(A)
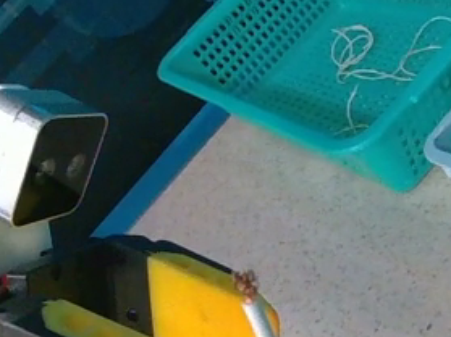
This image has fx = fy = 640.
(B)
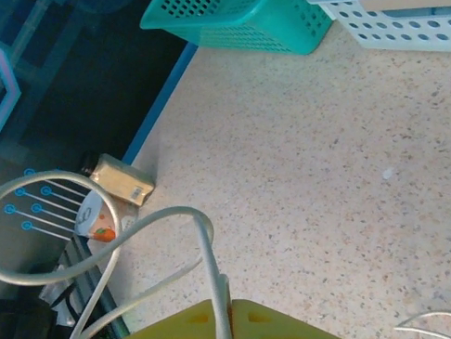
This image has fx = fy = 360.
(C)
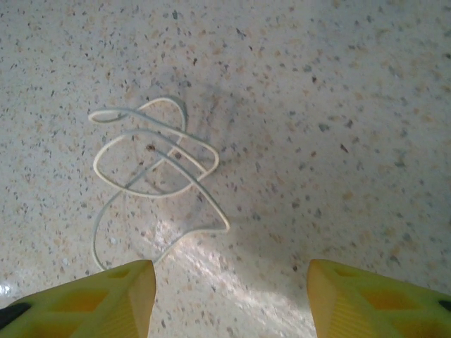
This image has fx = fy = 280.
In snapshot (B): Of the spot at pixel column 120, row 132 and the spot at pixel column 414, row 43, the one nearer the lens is the spot at pixel column 414, row 43.
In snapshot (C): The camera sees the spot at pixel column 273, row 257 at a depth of 12 centimeters.
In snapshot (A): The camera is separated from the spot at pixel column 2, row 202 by 22 centimeters.
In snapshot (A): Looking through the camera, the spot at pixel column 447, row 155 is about 40 centimeters away.
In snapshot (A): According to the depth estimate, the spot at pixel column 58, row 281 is 24 centimeters from the camera.
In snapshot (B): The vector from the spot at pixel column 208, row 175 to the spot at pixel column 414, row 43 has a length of 26 centimeters.
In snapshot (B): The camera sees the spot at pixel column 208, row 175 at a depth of 45 centimeters.
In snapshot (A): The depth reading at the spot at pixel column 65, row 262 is 25 centimeters.
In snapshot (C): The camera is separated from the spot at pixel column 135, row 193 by 14 centimeters.
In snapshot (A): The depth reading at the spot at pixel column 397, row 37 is 66 centimeters.
